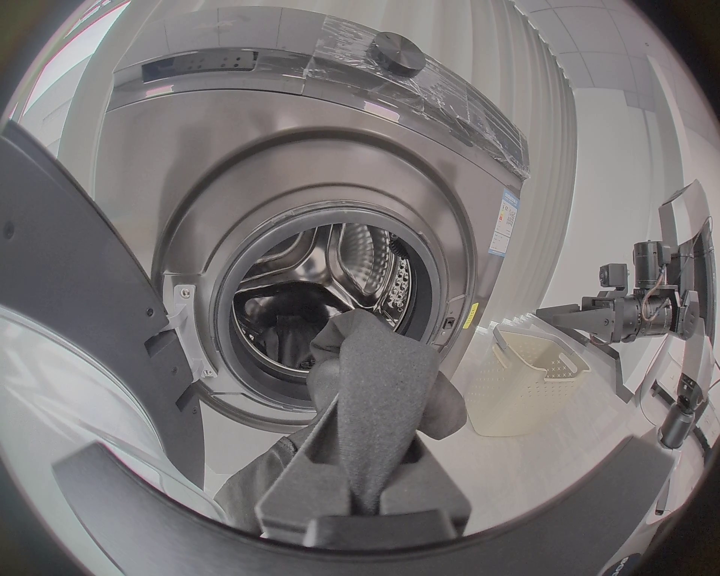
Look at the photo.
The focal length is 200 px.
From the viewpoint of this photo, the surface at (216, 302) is 6.8 inches away.
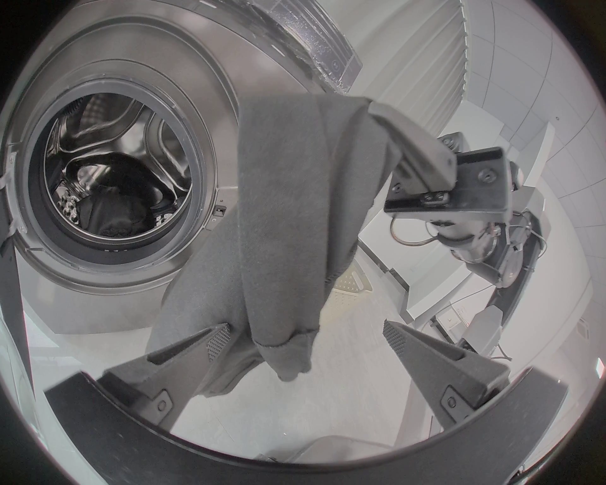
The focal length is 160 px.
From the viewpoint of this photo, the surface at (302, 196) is 2.5 inches away.
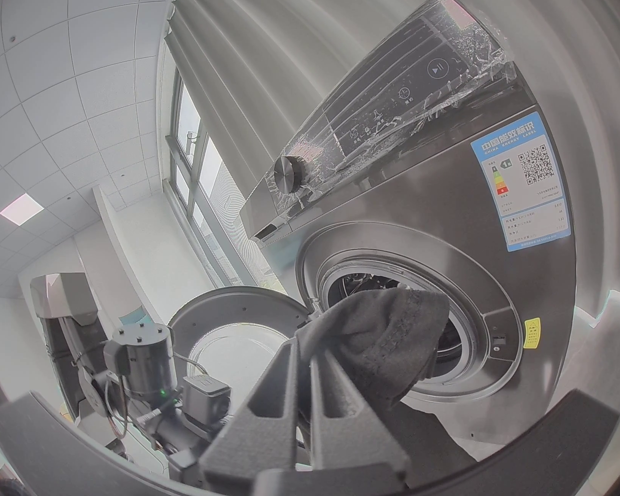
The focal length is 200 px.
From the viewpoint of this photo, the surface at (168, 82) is 57.7 inches away.
